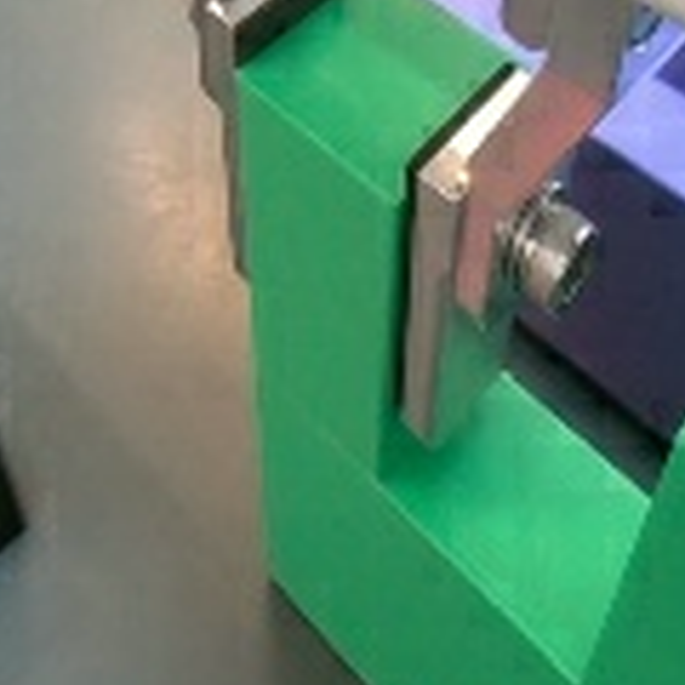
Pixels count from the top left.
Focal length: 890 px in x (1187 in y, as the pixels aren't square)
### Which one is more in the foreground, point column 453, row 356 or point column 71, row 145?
Point column 453, row 356.

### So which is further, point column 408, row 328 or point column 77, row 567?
Point column 77, row 567.

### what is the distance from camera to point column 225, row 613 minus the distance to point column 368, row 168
Approximately 7.3 cm.

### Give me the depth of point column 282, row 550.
Approximately 19.2 cm.

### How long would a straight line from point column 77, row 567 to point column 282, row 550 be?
Approximately 5.0 cm.

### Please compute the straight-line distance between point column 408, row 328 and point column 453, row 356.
Approximately 0.8 cm.

